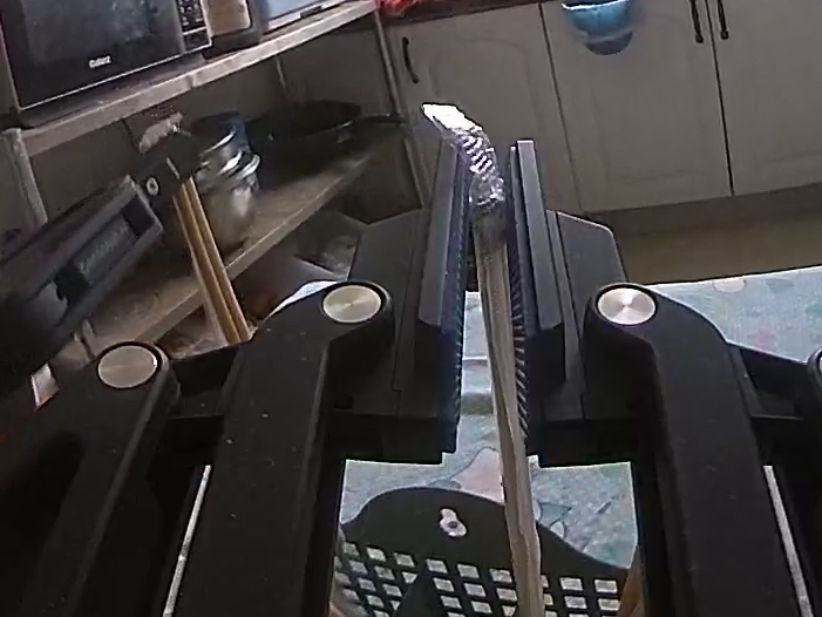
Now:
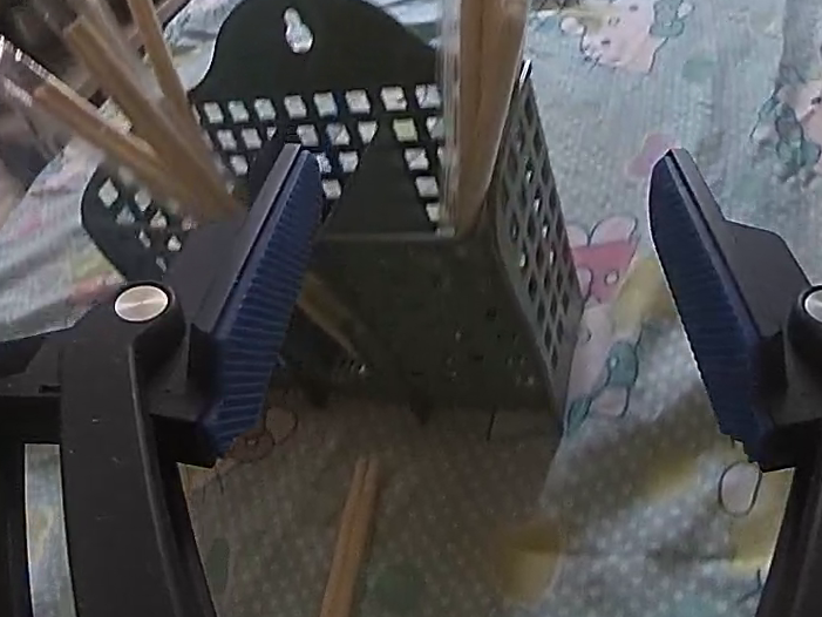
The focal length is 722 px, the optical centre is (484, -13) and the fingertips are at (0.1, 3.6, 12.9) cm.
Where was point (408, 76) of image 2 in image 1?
[555, 570]
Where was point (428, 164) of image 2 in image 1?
out of view
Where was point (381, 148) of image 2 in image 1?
out of view
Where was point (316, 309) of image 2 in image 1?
out of view
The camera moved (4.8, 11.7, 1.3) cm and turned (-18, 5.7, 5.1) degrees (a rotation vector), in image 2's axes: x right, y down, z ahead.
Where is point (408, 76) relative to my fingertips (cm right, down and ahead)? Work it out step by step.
Same point in image 1: (555, 570)
Lens distortion: too large to triangulate
Estimated depth ~ 26.4 cm
Right of the camera = (x - centre x) * depth / focal length = (408 - 484) * 26.4 / 722 = -2.8 cm
Down from the camera = (y - centre y) * depth / focal length = (76 - (-13)) * 26.4 / 722 = 3.3 cm
Offset = (right, down, depth) - fingertips = (-2.8, 3.3, 26.4) - (0.1, 3.6, 12.9) = (-2.9, -0.3, 13.5) cm
Between the fingers? no
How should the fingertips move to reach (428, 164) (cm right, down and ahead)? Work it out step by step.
Same point in image 1: out of view, so can't triangulate
Estimated depth ~ 28.0 cm
Right of the camera = (x - centre x) * depth / focal length = (428 - 484) * 28.0 / 722 = -2.2 cm
Down from the camera = (y - centre y) * depth / focal length = (164 - (-13)) * 28.0 / 722 = 6.9 cm
Offset = (right, down, depth) - fingertips = (-2.2, 6.9, 28.0) - (0.1, 3.6, 12.9) = (-2.3, 3.3, 15.1) cm
Between the fingers? no
